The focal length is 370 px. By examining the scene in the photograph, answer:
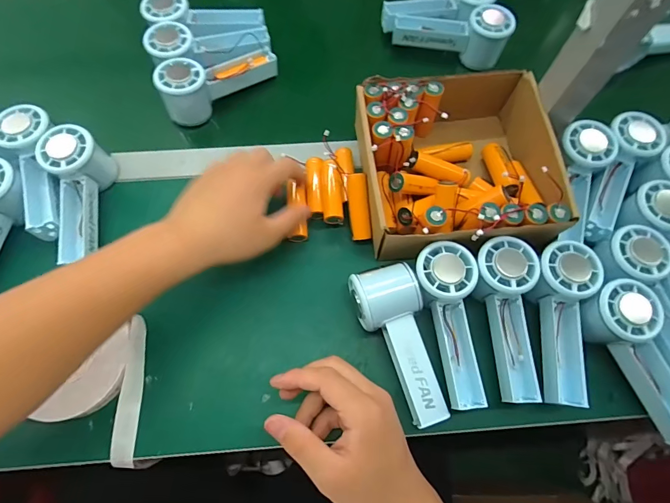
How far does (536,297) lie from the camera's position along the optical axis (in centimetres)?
37.4

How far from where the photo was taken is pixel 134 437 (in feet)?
1.140

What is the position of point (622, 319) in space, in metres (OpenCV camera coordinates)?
(0.259, 0.061, 0.335)

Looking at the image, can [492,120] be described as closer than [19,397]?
No

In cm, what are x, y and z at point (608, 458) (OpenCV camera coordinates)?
(72.8, 54.9, 98.9)

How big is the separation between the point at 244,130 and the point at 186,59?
29.39 inches

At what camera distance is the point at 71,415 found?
33.9 centimetres

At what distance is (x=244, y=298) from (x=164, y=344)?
0.302ft

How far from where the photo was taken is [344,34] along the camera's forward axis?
105.2 cm

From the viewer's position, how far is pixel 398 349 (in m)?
0.349

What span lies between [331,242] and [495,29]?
346 millimetres

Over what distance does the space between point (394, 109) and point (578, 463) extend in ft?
3.757

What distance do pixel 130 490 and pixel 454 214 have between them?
60.3cm

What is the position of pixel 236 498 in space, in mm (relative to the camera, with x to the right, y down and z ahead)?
(-159, 400, 601)

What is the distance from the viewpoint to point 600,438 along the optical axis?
1015mm

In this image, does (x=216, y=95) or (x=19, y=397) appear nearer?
(x=19, y=397)

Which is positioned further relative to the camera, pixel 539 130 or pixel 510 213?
pixel 539 130

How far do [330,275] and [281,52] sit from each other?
3.059 ft

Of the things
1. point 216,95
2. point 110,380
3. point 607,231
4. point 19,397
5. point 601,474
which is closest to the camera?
point 19,397

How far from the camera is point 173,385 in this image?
14.47 inches

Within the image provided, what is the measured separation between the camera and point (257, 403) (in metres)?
0.360

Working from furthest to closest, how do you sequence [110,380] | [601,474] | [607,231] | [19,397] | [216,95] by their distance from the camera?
[601,474]
[216,95]
[607,231]
[110,380]
[19,397]

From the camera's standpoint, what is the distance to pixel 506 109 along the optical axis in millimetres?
453
